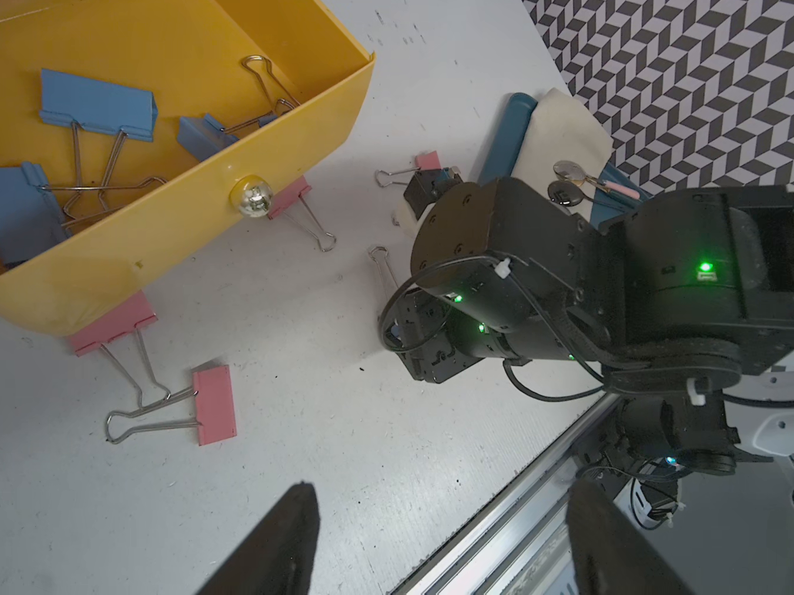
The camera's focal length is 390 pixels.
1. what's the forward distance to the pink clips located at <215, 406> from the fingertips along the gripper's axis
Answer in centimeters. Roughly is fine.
Approximately 16 cm.
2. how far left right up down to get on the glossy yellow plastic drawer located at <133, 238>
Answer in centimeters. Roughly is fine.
Correction is 13 cm left and 2 cm up.
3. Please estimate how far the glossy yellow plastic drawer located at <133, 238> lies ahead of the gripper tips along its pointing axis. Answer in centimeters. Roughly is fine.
Roughly 10 cm ahead of the tips.
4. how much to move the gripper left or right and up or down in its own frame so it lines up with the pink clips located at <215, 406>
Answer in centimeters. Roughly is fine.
Go 16 cm left and 14 cm down.
